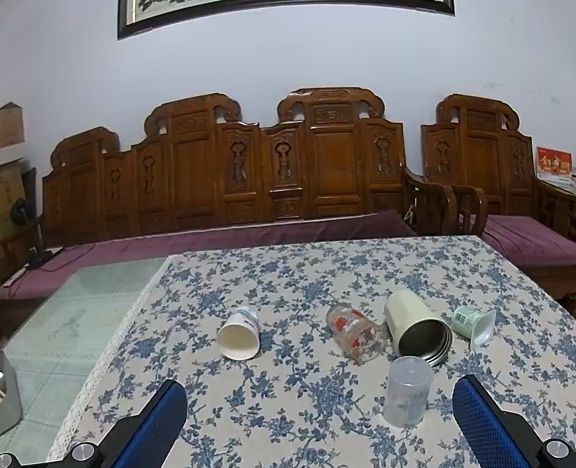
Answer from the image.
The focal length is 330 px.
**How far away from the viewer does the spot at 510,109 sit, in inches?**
Around 57.8 inches

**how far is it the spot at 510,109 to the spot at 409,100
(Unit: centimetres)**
Around 61.2 centimetres

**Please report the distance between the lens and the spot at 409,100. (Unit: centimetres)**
Around 154.5 centimetres

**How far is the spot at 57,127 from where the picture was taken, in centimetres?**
Around 162.6 centimetres

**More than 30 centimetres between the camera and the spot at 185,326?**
Yes

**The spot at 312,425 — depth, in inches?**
Around 14.8 inches

